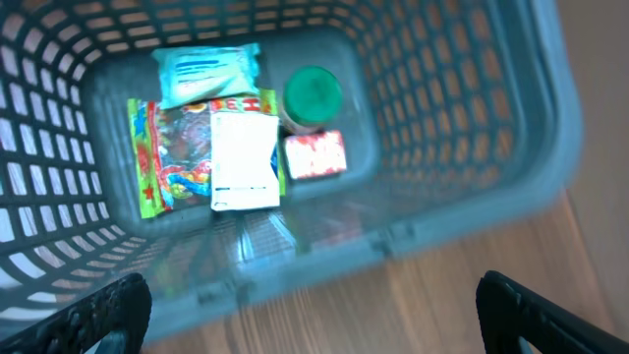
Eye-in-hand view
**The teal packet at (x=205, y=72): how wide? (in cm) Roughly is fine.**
It measures about 6 cm.

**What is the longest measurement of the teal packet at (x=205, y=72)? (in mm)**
Roughly 116 mm.

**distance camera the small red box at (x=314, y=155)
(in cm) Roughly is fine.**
Close to 41 cm.

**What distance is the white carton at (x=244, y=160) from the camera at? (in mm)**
It's about 373 mm away.

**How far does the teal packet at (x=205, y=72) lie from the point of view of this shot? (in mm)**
Roughly 378 mm from the viewpoint.

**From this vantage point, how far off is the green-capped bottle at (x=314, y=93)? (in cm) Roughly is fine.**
About 36 cm.

